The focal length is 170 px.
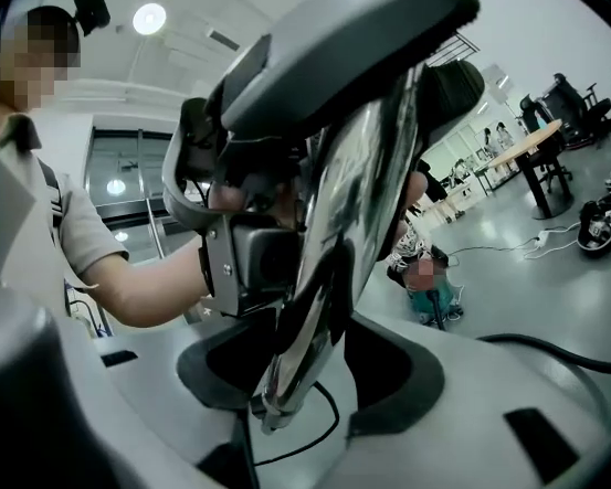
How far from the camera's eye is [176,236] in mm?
2143

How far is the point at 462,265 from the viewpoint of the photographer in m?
1.471

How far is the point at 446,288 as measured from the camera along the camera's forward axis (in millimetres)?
1077

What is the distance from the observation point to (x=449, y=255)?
1.877 meters

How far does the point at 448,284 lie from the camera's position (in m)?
1.106

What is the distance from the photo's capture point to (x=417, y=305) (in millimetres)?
1256

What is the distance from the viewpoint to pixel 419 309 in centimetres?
125.6

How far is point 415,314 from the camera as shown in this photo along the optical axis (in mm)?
1367
